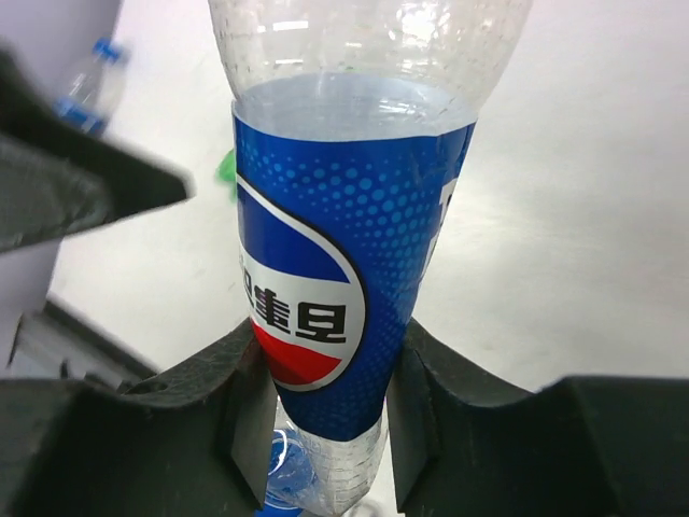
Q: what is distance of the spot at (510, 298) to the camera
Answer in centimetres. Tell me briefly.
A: 35.1cm or so.
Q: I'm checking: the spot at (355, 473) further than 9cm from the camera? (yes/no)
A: yes
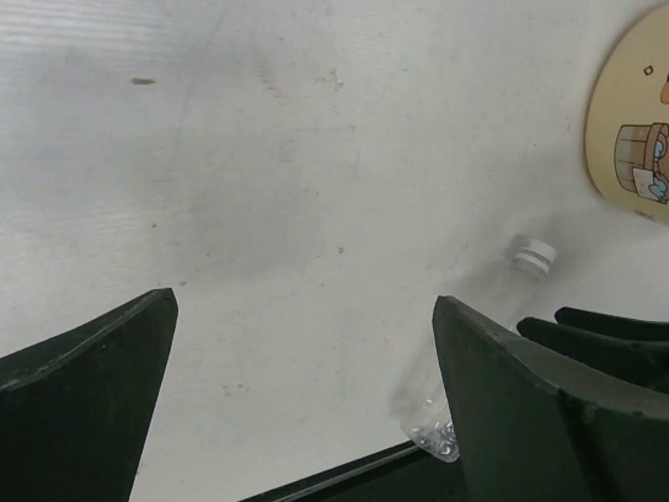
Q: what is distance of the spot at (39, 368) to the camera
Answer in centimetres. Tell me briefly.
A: 8.5cm or so.
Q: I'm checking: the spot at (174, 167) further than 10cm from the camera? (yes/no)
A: yes
